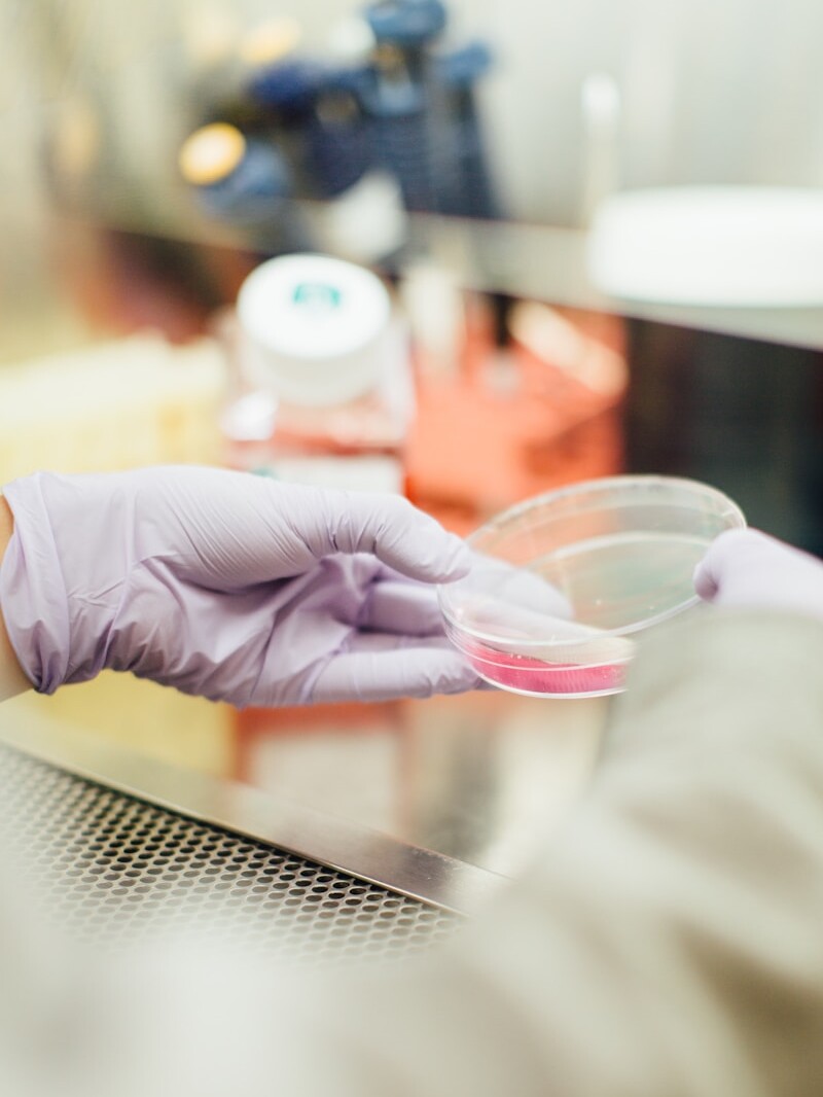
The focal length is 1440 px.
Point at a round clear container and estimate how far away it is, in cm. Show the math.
Position in the image: (581, 581)
Endpoints: (463, 653), (722, 494)
Apparent span = sqrt((722 - 463)**2 + (653 - 494)**2) = 304 px
Real span ~ 9.3 cm
Distance from the camera = focal length * real span / apparent span = 1440 * 9.3 / 304 = 44.1 cm
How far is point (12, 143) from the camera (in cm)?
64.5
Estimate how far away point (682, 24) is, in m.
0.611
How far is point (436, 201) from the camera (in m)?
0.690
